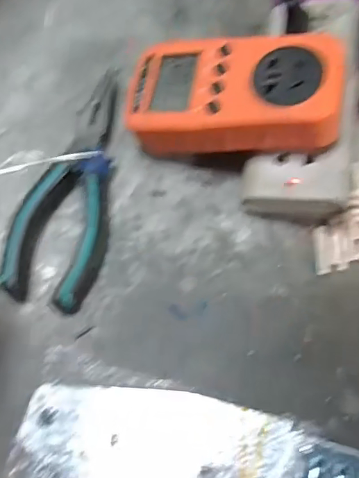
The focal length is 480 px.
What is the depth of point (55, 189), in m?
0.296
